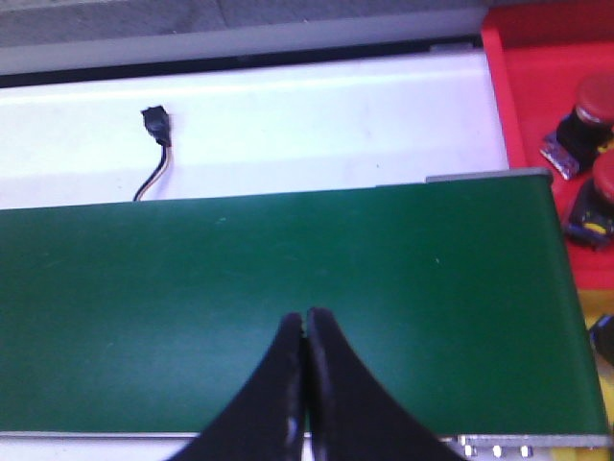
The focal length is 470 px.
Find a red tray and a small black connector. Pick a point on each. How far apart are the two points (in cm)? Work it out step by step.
Red tray: at (542, 47), depth ≈ 42.7 cm
Small black connector: at (156, 120), depth ≈ 43.3 cm
Offset in the image plane ≈ 35.3 cm
Depth offset = 43.3 - 42.7 = 0.6 cm
Total distance = √(offset in the image plane² + depth offset²) = √(35.3² + 0.6²) = 35.3 cm
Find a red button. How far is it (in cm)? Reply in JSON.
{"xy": [596, 90], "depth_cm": 31.1}
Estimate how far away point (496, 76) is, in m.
0.385
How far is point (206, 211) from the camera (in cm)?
31.9
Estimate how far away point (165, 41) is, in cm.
44.9
